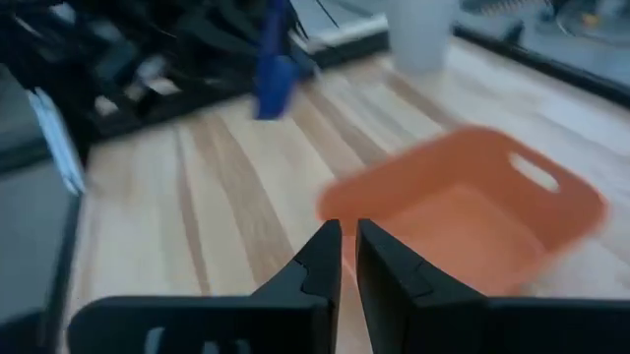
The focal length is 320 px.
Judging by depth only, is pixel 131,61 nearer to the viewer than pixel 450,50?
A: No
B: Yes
B
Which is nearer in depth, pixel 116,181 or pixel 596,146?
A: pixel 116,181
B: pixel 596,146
B
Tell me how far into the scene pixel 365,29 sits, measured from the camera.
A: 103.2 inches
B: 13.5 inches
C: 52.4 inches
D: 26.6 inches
D
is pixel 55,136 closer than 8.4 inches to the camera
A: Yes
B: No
B
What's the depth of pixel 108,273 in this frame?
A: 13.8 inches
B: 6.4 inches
A
